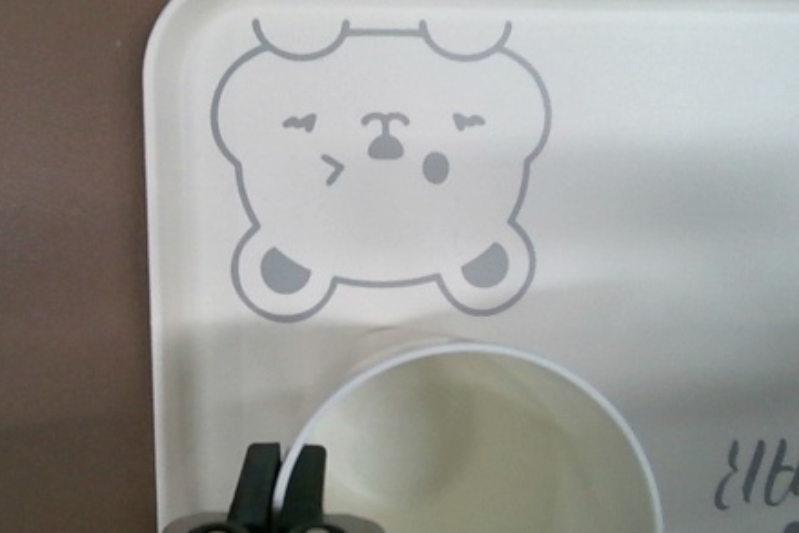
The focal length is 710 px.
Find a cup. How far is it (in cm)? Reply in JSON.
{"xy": [505, 473], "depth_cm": 20.5}
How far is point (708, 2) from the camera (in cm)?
22.0
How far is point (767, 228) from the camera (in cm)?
22.8
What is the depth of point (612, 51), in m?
0.219
